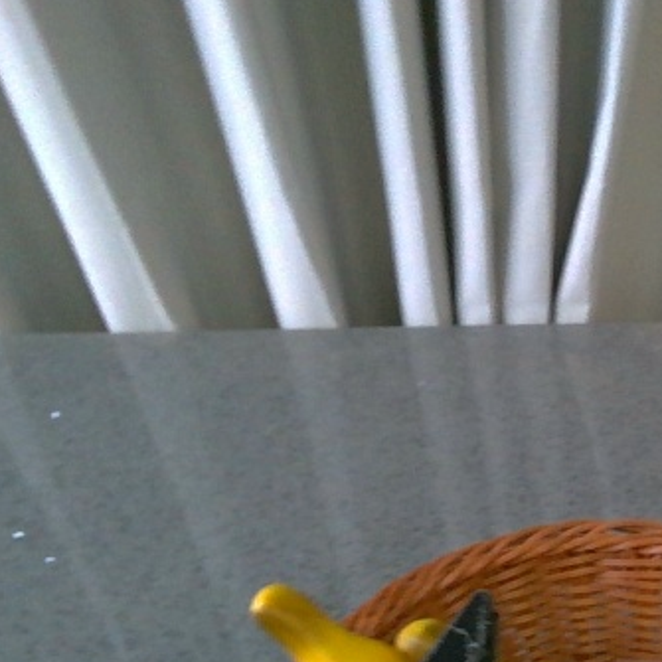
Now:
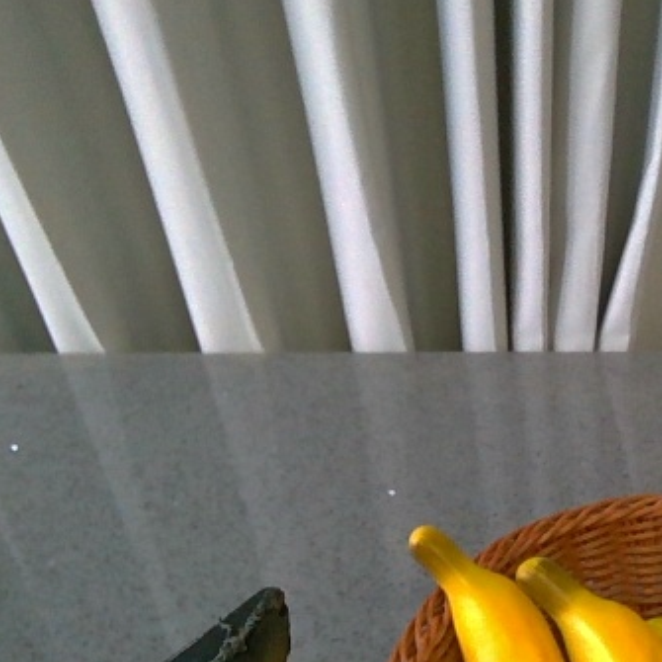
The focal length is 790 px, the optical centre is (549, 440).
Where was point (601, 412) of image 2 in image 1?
[552, 397]
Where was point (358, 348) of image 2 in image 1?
[283, 324]
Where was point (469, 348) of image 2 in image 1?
[407, 322]
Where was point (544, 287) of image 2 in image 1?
[488, 251]
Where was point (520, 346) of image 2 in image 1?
[465, 319]
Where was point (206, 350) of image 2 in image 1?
[111, 329]
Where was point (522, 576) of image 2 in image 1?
[403, 644]
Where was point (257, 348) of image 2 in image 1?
[169, 327]
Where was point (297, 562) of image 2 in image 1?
[177, 593]
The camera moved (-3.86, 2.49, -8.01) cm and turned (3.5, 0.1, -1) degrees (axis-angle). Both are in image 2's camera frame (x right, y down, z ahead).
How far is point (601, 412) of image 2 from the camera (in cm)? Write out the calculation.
Match in image 1: (552, 397)
Lens distortion: small
With the camera's turn undone = (552, 397) rotated by (-3.5, -0.1, 1) degrees = (551, 445)
Disparity in x = 551 - 601 = -50 px
Pixels from centre = 551 - 549 = 2 px
Depth = (focal length * move right - pixels from centre * move ahead) / disparity = (790 * (-3.86) - 2 * (-8.01)) / (-50) = (-3049.4 - (-16.02)) / (-50) = -3033.38 / (-50) = 60.7 cm
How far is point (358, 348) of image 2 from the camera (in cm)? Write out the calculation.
Match in image 1: (283, 324)
Lens distortion: small
With the camera's turn undone = (283, 324) rotated by (-3.5, -0.1, 1) degrees = (285, 368)
Disparity in x = 285 - 358 = -73 px
Pixels from centre = 285 - 549 = -264 px
Depth = (focal length * move right - pixels from centre * move ahead) / disparity = (790 * (-3.86) - (-264) * (-8.01)) / (-73) = (-3049.4 - 2114.64) / (-73) = -5164.04 / (-73) = 70.7 cm
